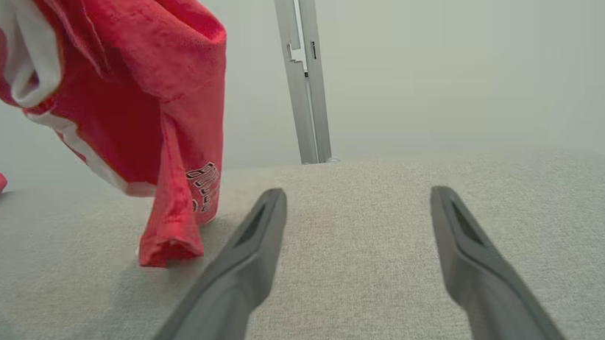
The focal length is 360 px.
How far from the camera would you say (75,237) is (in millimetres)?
397

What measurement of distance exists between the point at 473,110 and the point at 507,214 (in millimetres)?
431

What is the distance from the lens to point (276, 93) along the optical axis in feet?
2.41

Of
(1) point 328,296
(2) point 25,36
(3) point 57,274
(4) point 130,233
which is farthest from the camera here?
(4) point 130,233

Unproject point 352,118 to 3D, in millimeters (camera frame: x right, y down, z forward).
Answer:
(103, -107, 738)

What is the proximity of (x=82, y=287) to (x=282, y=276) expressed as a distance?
170mm

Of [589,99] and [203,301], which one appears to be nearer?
[203,301]

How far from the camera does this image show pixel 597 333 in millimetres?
212

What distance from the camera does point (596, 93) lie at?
2.144 feet

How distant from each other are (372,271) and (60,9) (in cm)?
26.0

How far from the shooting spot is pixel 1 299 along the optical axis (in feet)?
1.06

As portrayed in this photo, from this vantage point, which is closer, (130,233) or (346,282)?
(346,282)

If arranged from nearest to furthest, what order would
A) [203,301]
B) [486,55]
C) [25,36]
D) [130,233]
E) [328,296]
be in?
[203,301]
[25,36]
[328,296]
[130,233]
[486,55]

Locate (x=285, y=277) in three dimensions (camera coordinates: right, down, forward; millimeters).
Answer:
(-13, 86, 296)

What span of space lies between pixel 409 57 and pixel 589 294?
537 millimetres

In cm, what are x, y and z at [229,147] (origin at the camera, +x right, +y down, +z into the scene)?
(-15.3, -4.8, 79.2)

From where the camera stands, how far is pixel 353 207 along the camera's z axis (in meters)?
0.38

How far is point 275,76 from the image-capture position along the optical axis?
72.2cm

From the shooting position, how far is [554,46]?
633 millimetres

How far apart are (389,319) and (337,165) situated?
258 millimetres

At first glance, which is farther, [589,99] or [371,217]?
[589,99]

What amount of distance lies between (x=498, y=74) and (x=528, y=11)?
122 millimetres

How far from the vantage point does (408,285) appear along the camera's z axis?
0.882 feet
